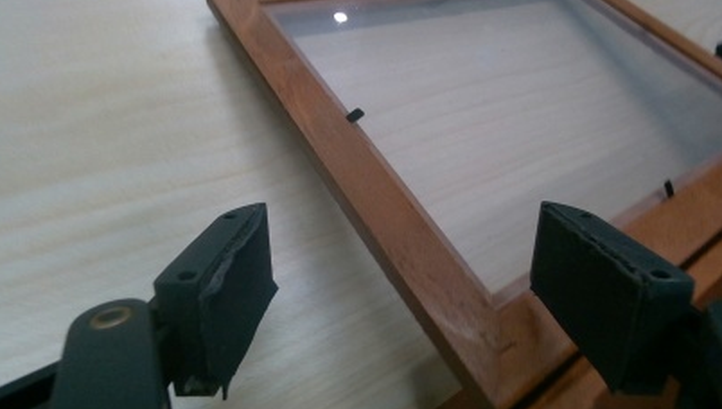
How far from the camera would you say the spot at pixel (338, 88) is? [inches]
7.3
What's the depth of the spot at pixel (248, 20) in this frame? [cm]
16.0
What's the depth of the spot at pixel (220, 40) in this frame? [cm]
17.8
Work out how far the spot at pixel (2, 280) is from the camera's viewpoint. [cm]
11.5
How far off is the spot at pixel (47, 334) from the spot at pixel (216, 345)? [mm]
80
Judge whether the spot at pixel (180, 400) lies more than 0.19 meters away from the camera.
No
